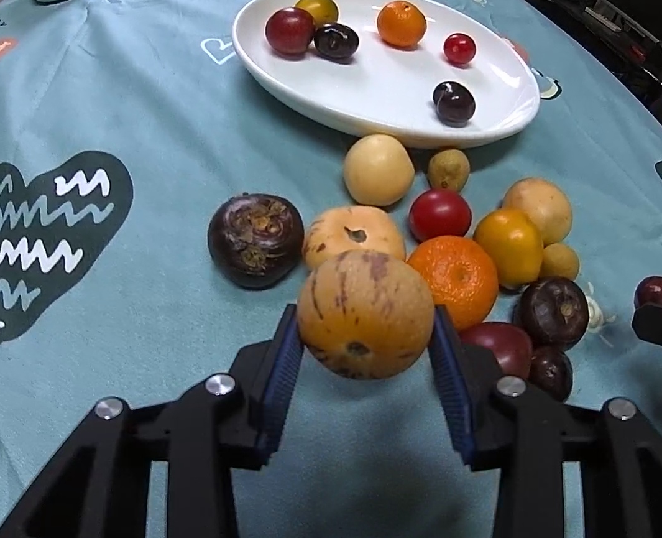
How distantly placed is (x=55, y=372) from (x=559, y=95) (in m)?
0.461

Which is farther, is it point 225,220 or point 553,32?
point 553,32

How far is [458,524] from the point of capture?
0.406 feet

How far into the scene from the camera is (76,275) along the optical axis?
162mm

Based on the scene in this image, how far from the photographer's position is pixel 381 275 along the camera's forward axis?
0.103 meters

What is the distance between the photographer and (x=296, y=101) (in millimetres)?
203

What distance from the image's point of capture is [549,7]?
91.3cm

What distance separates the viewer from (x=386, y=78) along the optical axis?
0.894 ft

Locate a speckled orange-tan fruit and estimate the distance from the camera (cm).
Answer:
(366,314), 10.0 cm

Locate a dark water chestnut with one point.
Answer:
(256, 239)

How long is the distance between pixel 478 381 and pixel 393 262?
0.041 m

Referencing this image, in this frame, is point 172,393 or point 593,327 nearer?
point 172,393

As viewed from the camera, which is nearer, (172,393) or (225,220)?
(172,393)

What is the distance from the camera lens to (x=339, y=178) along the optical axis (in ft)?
0.709

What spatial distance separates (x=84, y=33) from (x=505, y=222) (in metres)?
0.416

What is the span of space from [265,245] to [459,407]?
0.360ft

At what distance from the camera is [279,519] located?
0.399 feet

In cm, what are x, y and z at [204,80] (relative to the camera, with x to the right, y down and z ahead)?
(-9.8, -13.7, 25.0)

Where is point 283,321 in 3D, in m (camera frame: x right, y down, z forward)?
(-0.014, 0.015, 0.112)
